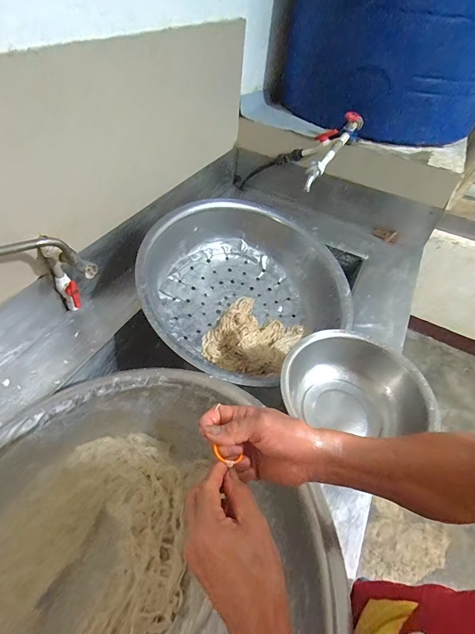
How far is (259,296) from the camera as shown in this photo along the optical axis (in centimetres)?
120.0

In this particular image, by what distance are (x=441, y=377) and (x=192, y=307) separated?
170.0 cm

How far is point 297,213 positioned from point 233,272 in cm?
50.5

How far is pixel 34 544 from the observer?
2.090 ft

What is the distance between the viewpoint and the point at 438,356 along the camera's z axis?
213.8 centimetres

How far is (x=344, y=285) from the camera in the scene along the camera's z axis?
42.34 inches

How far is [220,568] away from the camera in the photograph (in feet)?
0.888

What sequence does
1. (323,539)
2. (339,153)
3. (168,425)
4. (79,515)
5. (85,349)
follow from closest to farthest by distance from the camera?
(323,539) < (79,515) < (168,425) < (85,349) < (339,153)

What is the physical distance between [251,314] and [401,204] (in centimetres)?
78.6

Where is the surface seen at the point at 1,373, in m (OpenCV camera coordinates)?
(-0.581, 0.139, 0.818)

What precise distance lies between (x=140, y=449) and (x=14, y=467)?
25.6 centimetres

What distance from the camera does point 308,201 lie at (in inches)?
56.80

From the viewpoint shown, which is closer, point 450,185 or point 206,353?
point 206,353

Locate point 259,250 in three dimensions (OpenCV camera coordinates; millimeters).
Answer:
(82, -247, 1239)

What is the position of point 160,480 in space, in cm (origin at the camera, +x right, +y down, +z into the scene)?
(-16.2, 34.1, 69.5)

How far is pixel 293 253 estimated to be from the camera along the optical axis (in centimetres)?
120.7

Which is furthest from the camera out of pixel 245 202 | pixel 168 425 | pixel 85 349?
pixel 245 202

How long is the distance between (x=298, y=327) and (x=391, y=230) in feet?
2.078

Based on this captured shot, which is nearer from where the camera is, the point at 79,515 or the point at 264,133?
the point at 79,515

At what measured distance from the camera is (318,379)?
86.4 cm

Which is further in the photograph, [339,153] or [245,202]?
[339,153]

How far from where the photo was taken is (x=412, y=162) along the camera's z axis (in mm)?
1237

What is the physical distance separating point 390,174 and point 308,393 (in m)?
0.943
